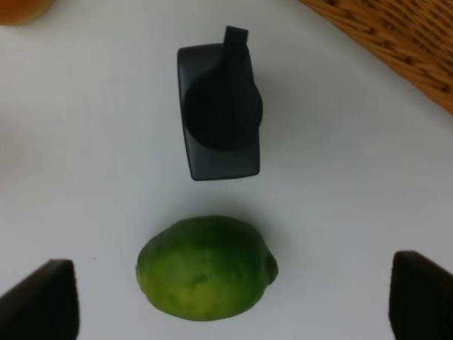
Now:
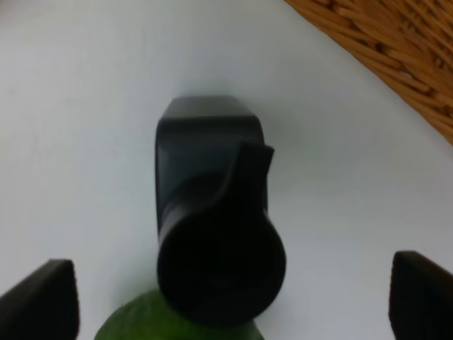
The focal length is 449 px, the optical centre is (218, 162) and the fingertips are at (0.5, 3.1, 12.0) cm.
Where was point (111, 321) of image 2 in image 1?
[149, 241]
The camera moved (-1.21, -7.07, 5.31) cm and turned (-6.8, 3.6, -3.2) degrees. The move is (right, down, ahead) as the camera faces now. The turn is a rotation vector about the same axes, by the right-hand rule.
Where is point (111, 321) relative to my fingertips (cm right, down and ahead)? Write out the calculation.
Same point in image 1: (149, 241)
Lens distortion: small
Without the rotation = (149, 241) rotated by (6.8, -3.6, 3.2) degrees = (118, 183)
Shift in y = 183 - 321 = -138 px
Pixels from centre = 183 - 162 = 21 px
Depth = (focal length * move down - pixels from centre * move ahead) / shift = (449 * (-7.07) - 21 * 5.31) / (-138) = (-3174.43 - 111.51) / (-138) = -3285.94 / (-138) = 23.8 cm
Right of the camera = (x - centre x) * depth / focal length = (111 - 218) * 23.8 / 449 = -5.7 cm
Down from the camera = (y - centre y) * depth / focal length = (321 - 162) * 23.8 / 449 = 8.4 cm
From the fingertips = (right, down, depth) - fingertips = (-5.7, 8.4, 23.8) - (0.5, 3.1, 12.0) = (-6.2, 5.3, 11.8) cm
Would the fingertips close on that exact spot? no
